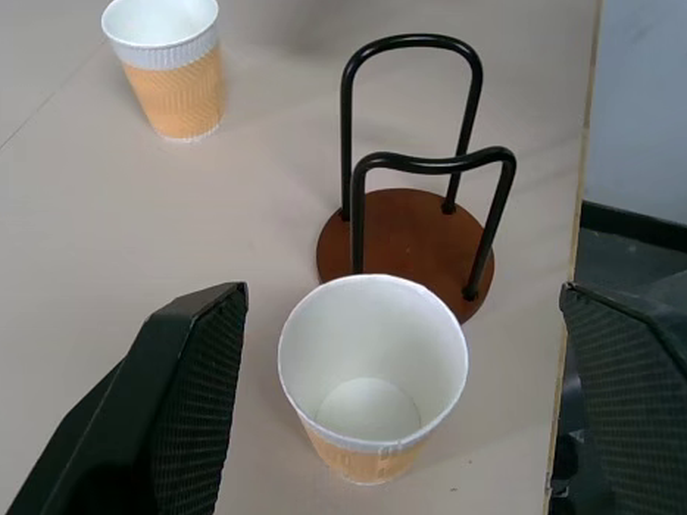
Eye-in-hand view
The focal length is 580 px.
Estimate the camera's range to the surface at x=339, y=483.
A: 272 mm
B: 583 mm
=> A
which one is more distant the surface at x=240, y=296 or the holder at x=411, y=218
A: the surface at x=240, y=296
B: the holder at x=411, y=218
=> B
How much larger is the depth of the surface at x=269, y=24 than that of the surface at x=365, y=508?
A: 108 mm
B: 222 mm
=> B
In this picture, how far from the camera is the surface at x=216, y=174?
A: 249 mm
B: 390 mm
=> B
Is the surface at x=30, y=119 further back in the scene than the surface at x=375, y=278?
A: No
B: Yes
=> B
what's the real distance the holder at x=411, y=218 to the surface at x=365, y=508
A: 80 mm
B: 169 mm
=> B
